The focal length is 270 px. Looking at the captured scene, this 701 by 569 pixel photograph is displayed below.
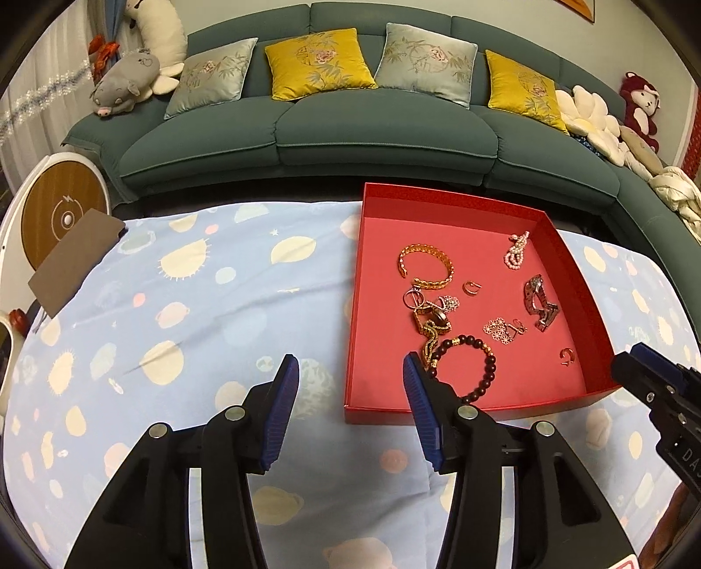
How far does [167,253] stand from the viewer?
0.282 meters

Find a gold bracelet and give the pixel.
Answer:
[425,267]

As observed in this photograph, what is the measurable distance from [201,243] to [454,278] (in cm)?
29.4

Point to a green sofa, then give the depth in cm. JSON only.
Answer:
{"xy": [351, 127], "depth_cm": 68.4}

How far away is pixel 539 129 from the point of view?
0.729m

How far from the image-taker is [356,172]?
803 mm

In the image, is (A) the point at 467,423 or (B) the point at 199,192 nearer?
(A) the point at 467,423

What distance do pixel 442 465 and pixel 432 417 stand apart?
17 millimetres

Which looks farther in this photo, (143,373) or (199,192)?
(199,192)

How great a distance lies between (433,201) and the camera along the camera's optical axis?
0.293 meters

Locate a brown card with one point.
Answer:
(75,263)

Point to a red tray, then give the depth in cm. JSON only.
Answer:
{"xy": [570, 258], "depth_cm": 22.8}

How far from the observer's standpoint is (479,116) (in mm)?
774

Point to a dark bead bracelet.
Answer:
(486,372)

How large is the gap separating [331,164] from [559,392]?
0.818m

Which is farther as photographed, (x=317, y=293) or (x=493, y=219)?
(x=493, y=219)

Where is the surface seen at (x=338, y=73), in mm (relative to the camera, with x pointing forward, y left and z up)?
(805, 54, 867)

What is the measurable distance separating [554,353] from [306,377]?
0.775ft

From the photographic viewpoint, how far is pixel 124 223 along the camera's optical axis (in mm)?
323

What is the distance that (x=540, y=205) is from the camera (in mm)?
1024

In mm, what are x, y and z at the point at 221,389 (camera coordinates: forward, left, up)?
(189, 104, -76)

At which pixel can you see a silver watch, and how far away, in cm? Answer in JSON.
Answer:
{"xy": [541, 304], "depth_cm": 24.6}

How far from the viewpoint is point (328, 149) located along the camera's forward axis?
719 millimetres
